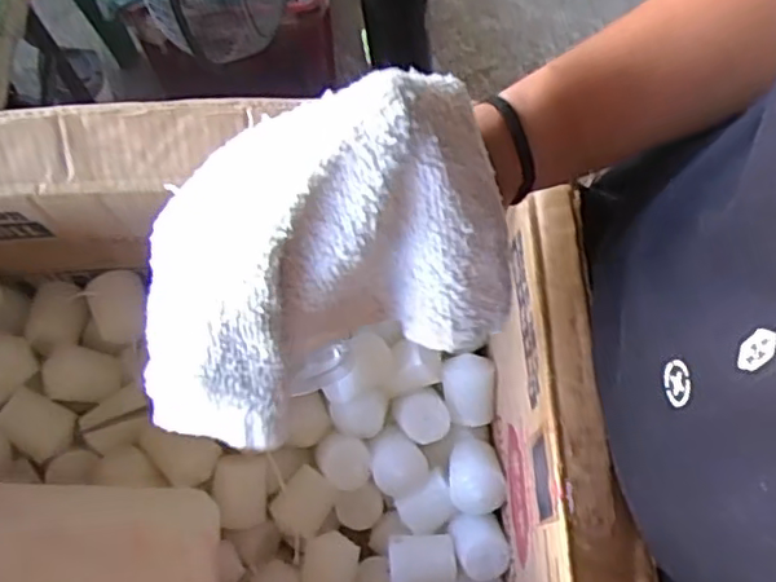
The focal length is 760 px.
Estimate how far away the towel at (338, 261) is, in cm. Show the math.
Opposite edges: (280, 113), (277, 445)
Actual span ≈ 12.5 cm
Apparent span = √((280 − 277)² + (445 − 113)²) = 332 px
Distance from the camera = focal length × actual span ÷ apparent span = 760 × 12.5 ÷ 332 = 28.6 cm
